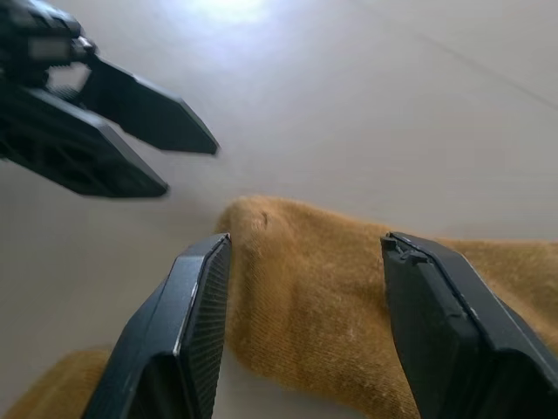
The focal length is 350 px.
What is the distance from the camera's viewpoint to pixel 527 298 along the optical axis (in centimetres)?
13.7

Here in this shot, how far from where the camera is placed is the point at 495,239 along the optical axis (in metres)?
0.144

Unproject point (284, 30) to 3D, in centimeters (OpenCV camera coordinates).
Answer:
(0.9, -16.0, 30.8)

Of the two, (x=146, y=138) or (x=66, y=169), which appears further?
(x=146, y=138)

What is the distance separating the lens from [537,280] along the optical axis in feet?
0.445

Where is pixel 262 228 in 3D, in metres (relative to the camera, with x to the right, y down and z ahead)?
(-0.005, 0.008, 0.136)

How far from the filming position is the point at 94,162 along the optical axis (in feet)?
0.411

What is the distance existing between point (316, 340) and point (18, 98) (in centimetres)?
13.6

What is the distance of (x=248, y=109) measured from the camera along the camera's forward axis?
229 mm

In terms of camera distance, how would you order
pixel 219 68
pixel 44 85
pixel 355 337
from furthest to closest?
pixel 219 68, pixel 44 85, pixel 355 337

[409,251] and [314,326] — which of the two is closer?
[409,251]

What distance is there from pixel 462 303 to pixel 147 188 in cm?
10.6

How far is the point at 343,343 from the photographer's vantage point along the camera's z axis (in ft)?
0.359

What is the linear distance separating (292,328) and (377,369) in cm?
2.9

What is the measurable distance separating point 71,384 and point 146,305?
0.252ft

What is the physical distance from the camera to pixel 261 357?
109mm

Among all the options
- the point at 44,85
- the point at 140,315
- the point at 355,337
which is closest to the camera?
the point at 140,315

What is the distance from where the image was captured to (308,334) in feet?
0.370

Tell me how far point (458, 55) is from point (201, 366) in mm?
284

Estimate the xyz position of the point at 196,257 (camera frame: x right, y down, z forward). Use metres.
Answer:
(-0.018, 0.011, 0.079)

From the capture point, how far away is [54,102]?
124mm

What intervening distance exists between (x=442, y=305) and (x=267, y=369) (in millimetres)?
64

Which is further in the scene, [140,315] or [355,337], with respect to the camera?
[355,337]
